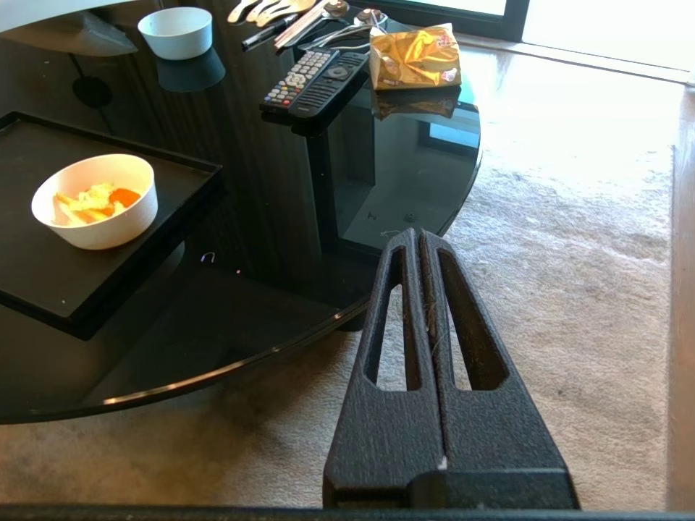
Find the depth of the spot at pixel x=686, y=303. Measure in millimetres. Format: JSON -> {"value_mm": 950}
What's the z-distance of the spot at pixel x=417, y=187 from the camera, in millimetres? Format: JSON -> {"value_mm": 543}
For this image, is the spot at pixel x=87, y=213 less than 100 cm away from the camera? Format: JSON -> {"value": true}
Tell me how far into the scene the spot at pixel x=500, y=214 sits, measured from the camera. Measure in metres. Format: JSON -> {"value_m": 1.154}
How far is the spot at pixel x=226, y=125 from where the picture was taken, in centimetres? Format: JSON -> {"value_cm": 66.7}
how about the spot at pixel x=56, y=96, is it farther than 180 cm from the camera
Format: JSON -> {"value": false}
